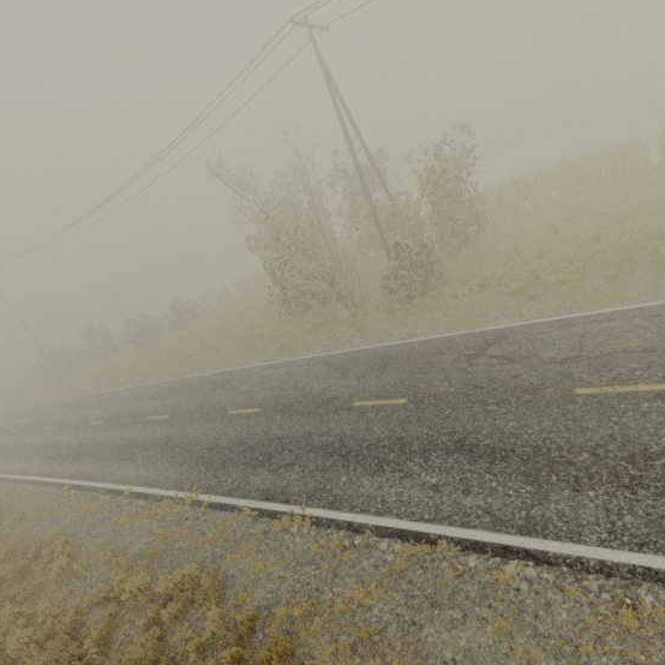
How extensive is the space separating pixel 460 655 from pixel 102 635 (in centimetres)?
774

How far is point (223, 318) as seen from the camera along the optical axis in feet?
97.4

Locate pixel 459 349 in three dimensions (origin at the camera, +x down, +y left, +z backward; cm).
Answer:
(56, -394, -1172)

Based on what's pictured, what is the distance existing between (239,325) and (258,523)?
19.3m

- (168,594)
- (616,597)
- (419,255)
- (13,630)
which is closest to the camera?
(616,597)

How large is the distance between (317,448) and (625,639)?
7.26 metres

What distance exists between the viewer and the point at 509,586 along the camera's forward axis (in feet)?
18.5

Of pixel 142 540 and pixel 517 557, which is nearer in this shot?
pixel 517 557

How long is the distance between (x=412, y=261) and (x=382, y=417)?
28.2 feet

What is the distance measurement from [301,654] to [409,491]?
11.0ft

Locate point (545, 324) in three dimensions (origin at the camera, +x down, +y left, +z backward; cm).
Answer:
(-21, -624, -1096)

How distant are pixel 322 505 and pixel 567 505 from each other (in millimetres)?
4962

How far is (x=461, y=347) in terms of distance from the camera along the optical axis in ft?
38.7

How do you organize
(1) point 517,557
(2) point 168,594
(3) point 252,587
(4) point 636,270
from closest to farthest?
(1) point 517,557
(3) point 252,587
(2) point 168,594
(4) point 636,270

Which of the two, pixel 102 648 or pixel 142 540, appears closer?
pixel 102 648

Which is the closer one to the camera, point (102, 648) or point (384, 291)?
point (102, 648)

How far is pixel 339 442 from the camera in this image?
33.6ft

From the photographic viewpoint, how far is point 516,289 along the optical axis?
13.7 m

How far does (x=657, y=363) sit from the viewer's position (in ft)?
25.5

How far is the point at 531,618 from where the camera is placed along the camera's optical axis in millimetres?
5154

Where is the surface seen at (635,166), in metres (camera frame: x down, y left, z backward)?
(-7.87, -14.42, -17.95)

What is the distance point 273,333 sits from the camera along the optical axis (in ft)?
70.1
